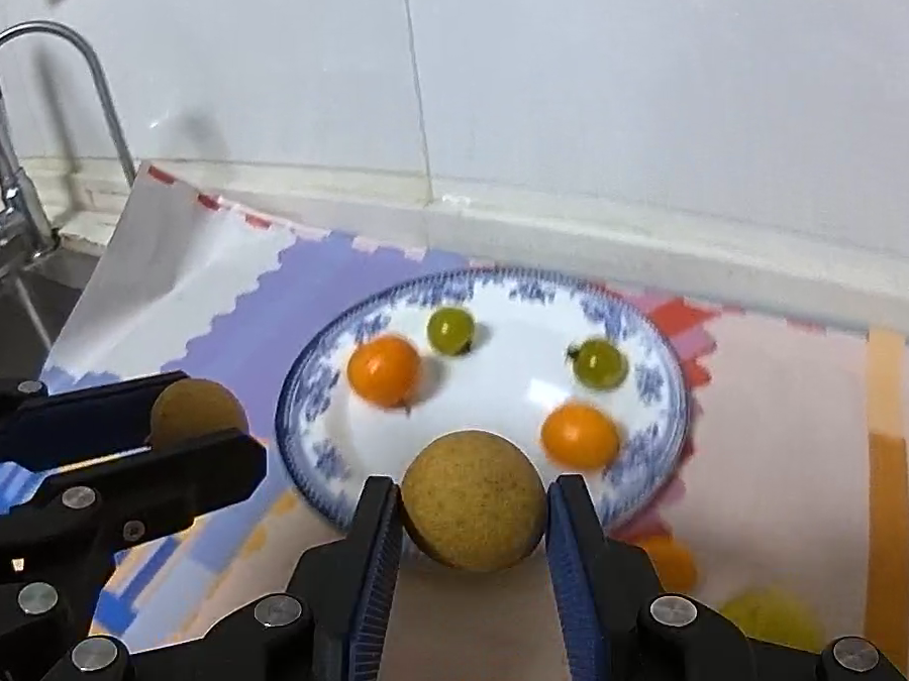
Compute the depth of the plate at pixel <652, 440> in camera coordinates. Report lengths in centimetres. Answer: The plate at pixel <652, 440> is at a depth of 28.9 cm.
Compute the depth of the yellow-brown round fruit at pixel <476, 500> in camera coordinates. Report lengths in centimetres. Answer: The yellow-brown round fruit at pixel <476, 500> is at a depth of 10.2 cm.
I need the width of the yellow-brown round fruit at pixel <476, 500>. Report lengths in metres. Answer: The true width of the yellow-brown round fruit at pixel <476, 500> is 0.026 m.
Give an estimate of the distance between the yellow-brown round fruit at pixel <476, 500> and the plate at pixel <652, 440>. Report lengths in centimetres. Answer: Taking depth into account, the yellow-brown round fruit at pixel <476, 500> and the plate at pixel <652, 440> are 20.7 cm apart.
